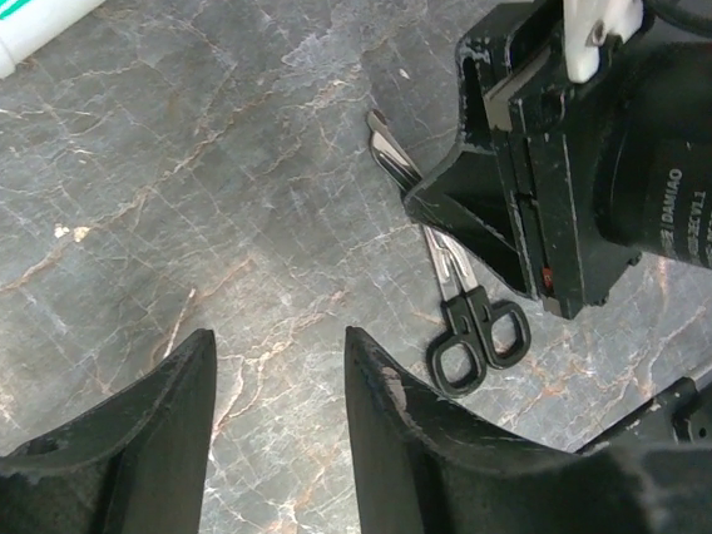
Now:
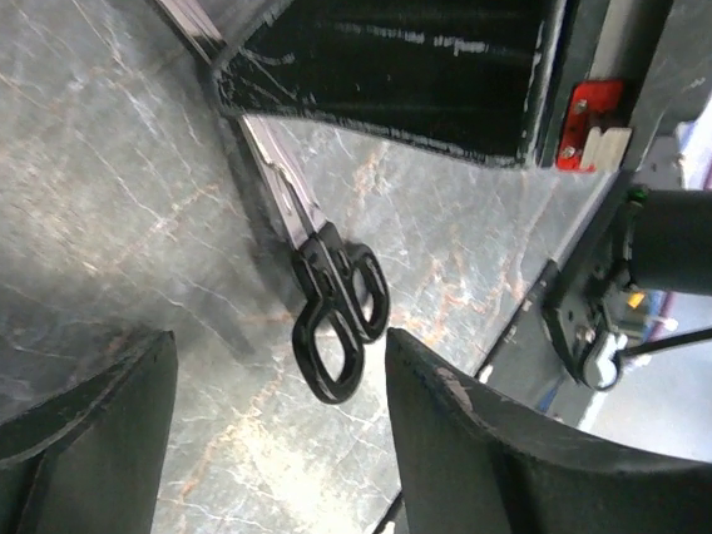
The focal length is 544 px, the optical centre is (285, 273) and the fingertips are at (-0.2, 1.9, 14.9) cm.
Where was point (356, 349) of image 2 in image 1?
[480, 371]
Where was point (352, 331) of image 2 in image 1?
[481, 360]
